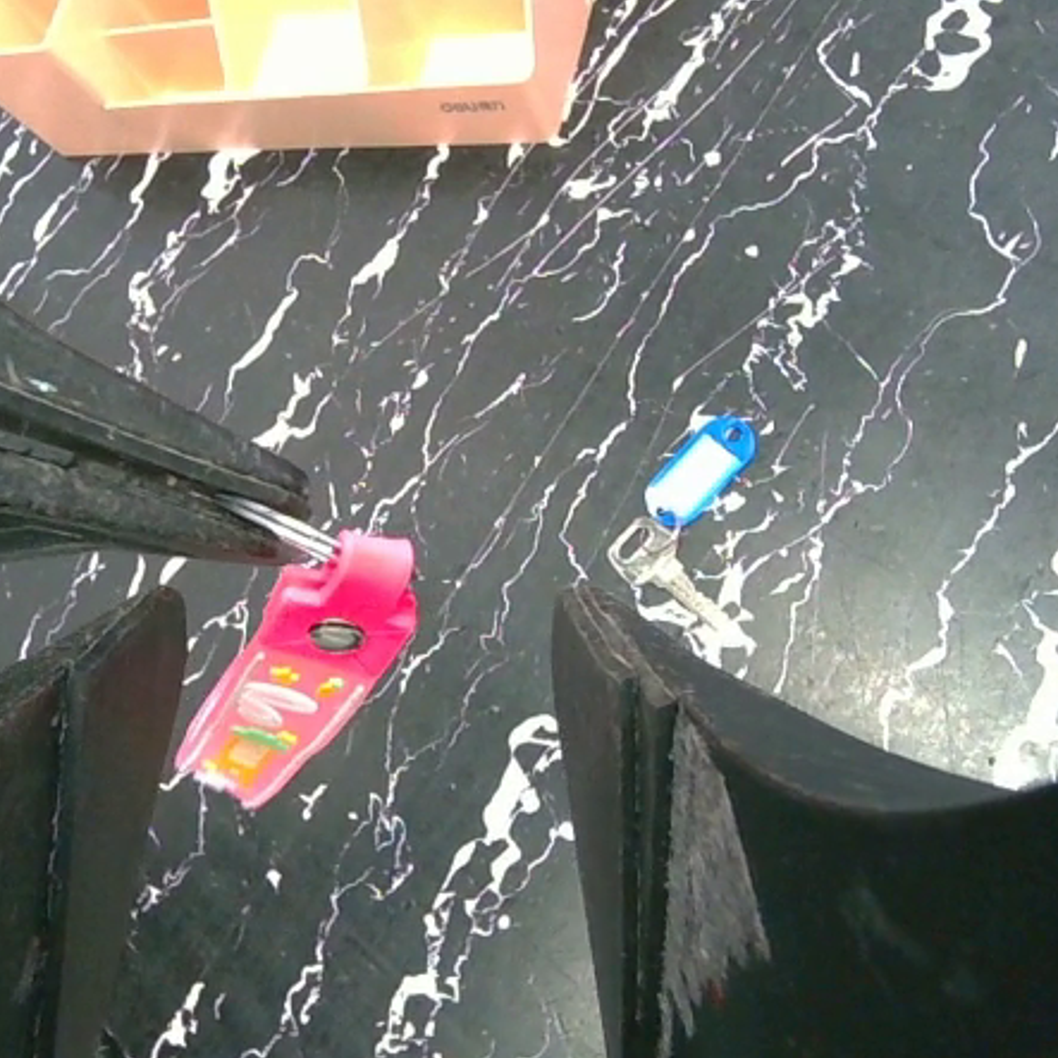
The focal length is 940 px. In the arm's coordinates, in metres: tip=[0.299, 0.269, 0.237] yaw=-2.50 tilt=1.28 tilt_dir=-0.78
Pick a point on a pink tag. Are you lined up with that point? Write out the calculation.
Pink tag: at (337, 624)
Going straight down, the gripper lands at: (366, 601)
Error right in the picture ≈ 0.009 m, ignoring height (the point only appears left of the landing spot because of the viewpoint)
Error up in the picture ≈ -0.010 m
Picture right, in the arm's axes = (cos(yaw), sin(yaw)) = (cos(-2.50), sin(-2.50)) = (-0.801, -0.598)
Picture up, in the arm's axes = (-sin(yaw), cos(yaw)) = (0.598, -0.801)
Move = error right × picture right + error up × picture up = 0.009 × (-0.801, -0.598) + (-0.010) × (0.598, -0.801) = (-0.013, 0.003) m
Goal = tip + move = (0.299, 0.269) + (-0.013, 0.003) = (0.286, 0.272) m
Length of the move = √((-0.013)² + 0.003²) = 0.013 m
Lined up (within 0.02 m)? 0.013 < 0.02, so yes
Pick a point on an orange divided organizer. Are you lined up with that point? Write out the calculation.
Orange divided organizer: at (120, 32)
Going straight down, the gripper lands at: (366, 601)
Error right in the picture ≈ -0.221 m
Error up in the picture ≈ 0.357 m
Picture right, in the arm's axes = (cos(yaw), sin(yaw)) = (cos(-2.50), sin(-2.50)) = (-0.801, -0.598)
Picture up, in the arm's axes = (-sin(yaw), cos(yaw)) = (0.598, -0.801)
Move = error right × picture right + error up × picture up = -0.221 × (-0.801, -0.598) + 0.357 × (0.598, -0.801) = (0.391, -0.154) m
Goal = tip + move = (0.299, 0.269) + (0.391, -0.154) = (0.690, 0.115) m
Length of the move = √(0.391² + (-0.154)²) = 0.420 m
Lined up (within 0.02 m)? 0.420 ≥ 0.02, so no
